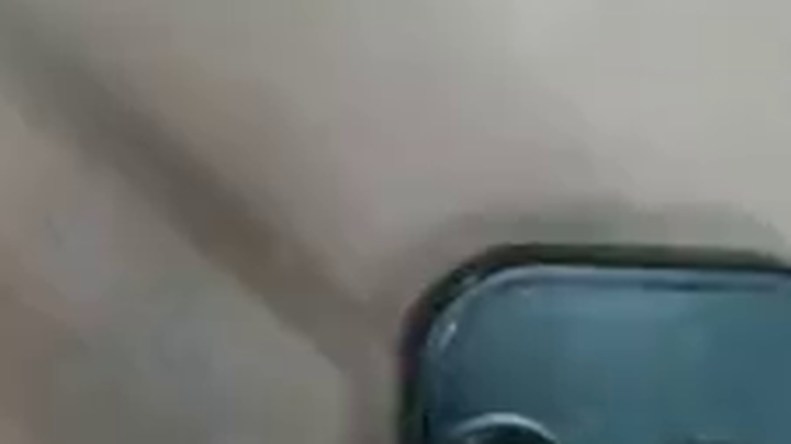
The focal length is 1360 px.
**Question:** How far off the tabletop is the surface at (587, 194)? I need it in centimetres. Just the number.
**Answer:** 0.0

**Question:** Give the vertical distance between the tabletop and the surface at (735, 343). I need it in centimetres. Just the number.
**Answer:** 1.7

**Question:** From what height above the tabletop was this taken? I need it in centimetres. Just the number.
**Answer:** 34.8

